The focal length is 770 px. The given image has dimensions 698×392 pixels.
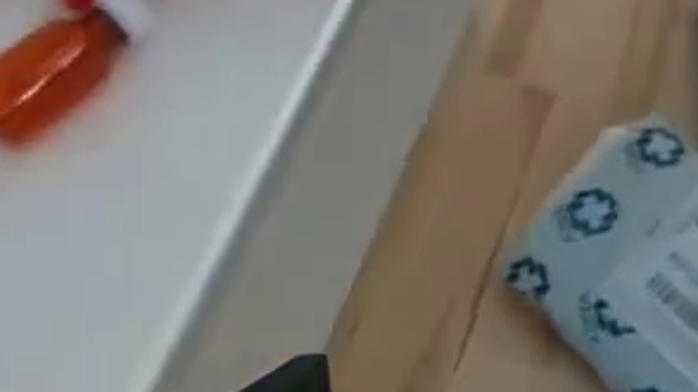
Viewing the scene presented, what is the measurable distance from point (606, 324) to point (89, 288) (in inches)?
10.17

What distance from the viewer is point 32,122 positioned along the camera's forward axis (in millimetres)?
445

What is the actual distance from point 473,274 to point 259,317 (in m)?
0.199

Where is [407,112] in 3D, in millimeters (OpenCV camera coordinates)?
(29, -39, 370)

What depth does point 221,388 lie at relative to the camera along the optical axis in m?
0.226

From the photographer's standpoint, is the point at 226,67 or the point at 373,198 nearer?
the point at 373,198

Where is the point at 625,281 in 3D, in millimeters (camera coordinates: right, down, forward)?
(136, 42, 362)

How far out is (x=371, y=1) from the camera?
0.240 meters

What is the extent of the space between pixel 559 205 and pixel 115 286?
0.748 ft

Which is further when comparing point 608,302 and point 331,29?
point 608,302

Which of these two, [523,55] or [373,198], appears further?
[523,55]

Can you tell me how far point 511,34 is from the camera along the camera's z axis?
48.6 centimetres

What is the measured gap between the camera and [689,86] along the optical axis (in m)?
0.459

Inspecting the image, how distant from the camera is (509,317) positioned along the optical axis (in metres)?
0.403

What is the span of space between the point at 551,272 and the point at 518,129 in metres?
0.112

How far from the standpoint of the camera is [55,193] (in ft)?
1.419

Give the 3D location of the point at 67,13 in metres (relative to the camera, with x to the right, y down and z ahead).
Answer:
(-0.160, -0.105, 0.487)

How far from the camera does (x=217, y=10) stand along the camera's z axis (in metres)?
0.485

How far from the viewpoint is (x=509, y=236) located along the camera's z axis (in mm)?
424

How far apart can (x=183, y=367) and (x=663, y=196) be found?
27.7cm

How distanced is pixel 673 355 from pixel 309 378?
0.300 meters

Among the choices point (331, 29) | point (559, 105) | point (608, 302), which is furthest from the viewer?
point (559, 105)

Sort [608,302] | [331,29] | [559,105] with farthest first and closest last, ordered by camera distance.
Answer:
[559,105] > [608,302] > [331,29]
